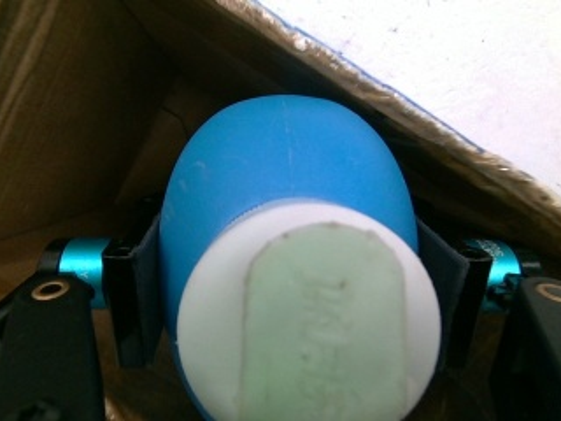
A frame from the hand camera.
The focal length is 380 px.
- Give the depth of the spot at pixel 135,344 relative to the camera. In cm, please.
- Looks like 8.1 centimetres.
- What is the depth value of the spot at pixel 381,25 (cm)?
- Roughly 23.4 centimetres from the viewpoint.
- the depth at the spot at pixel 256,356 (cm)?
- 6.0 centimetres or so.
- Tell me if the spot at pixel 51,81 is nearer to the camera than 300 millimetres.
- yes
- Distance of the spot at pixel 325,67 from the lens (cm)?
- About 7.9 centimetres from the camera.
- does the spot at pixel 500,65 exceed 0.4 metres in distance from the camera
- no
